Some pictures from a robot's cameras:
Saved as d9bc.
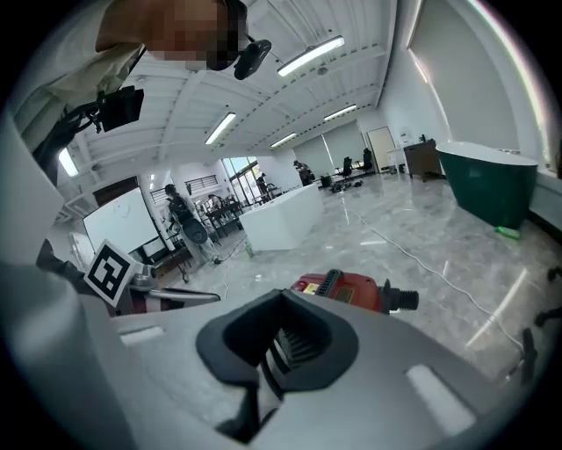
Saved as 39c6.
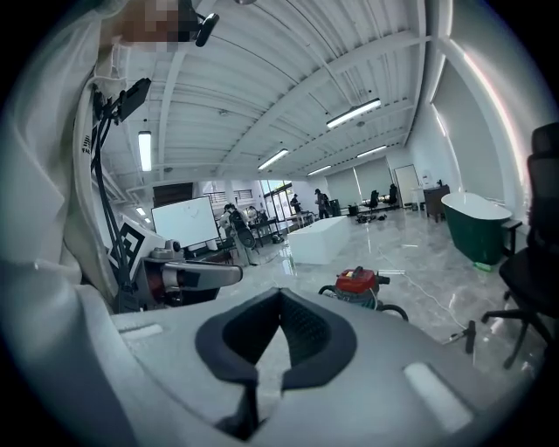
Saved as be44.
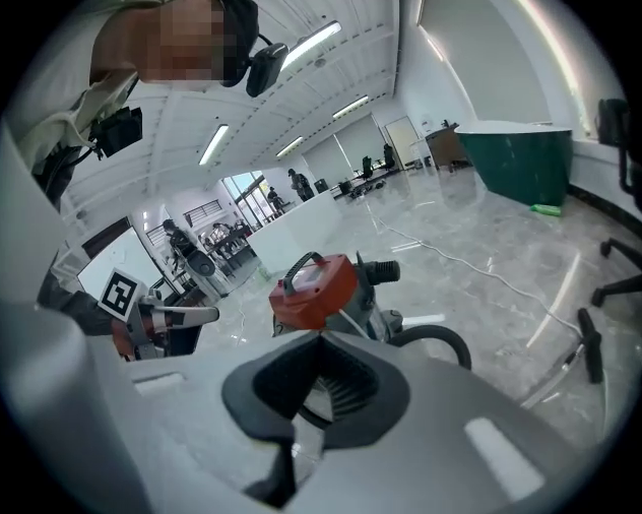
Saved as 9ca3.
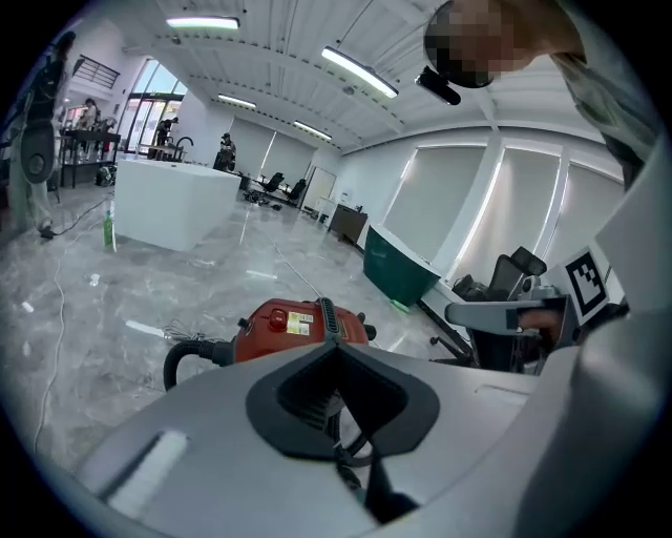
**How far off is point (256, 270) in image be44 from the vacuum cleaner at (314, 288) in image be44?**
2.50 m

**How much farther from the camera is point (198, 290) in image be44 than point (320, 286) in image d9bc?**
2.64 m

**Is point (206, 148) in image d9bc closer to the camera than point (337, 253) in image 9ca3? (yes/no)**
no

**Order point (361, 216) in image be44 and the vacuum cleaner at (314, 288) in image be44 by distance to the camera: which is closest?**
the vacuum cleaner at (314, 288) in image be44

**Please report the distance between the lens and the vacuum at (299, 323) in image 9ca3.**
0.32 m

